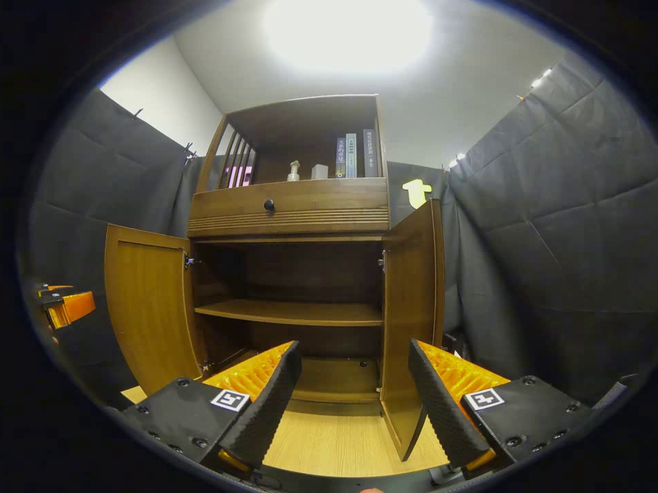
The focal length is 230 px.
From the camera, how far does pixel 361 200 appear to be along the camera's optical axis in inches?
19.60

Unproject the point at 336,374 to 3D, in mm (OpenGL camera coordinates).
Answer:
(11, -505, -644)

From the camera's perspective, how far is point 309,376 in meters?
0.631

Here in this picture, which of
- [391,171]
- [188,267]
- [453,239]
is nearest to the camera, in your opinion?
[188,267]

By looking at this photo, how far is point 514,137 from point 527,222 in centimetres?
45.9

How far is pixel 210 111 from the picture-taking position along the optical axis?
1804 millimetres

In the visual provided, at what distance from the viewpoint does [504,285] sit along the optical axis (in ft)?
2.386

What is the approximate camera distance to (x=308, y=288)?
90.0cm

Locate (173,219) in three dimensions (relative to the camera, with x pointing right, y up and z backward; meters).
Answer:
(-1.067, 0.211, -1.210)

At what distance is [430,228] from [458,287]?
1088 millimetres

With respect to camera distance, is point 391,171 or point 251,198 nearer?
point 251,198

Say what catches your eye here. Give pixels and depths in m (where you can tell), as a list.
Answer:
- round dark knob (269,205): 0.510 m
- small pump bottle (294,172): 0.810 m
- wood floor (340,445)

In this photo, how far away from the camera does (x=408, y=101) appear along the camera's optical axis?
59.48 inches

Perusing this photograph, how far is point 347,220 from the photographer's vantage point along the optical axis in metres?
0.491

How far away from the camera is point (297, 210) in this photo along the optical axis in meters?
0.515

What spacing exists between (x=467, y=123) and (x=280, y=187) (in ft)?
6.128

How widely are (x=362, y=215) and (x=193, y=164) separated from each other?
142.8 centimetres

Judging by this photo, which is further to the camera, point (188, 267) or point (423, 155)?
point (423, 155)
